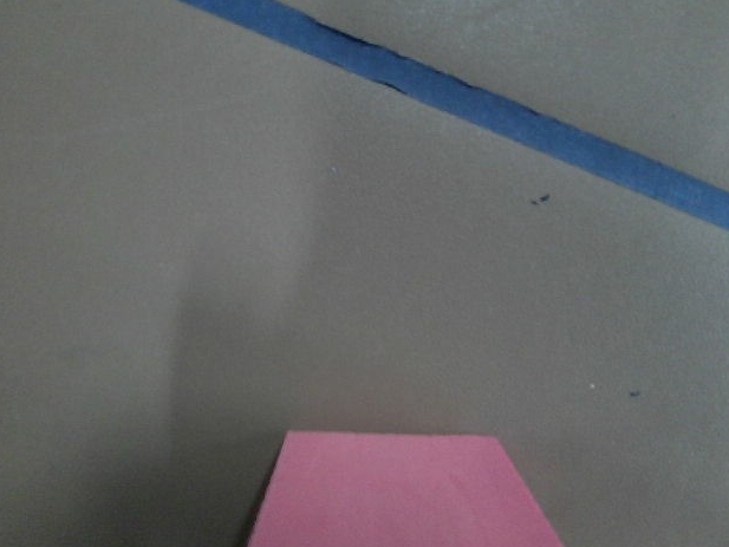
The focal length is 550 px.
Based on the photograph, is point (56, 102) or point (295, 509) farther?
point (56, 102)

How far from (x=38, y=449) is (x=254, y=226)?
92mm

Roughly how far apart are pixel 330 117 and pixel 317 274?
45 mm

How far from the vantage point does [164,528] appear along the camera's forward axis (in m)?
0.164

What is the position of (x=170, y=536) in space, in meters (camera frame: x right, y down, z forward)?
(-0.058, 0.079, 0.164)

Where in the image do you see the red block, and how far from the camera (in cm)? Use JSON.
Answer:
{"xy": [396, 494], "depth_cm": 12.6}

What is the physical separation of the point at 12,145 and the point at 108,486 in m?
0.102

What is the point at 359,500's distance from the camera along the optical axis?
12.3 cm

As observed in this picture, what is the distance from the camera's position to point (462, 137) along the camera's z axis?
0.156 meters

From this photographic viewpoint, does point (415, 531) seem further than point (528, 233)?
No

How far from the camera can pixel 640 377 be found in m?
0.163

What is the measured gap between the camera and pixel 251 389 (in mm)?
161

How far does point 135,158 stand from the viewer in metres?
0.155

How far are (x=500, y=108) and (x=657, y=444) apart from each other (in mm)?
111

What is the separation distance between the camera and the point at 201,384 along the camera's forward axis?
0.161m

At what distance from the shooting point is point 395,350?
0.161 metres

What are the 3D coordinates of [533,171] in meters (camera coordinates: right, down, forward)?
(0.049, -0.029, 0.157)
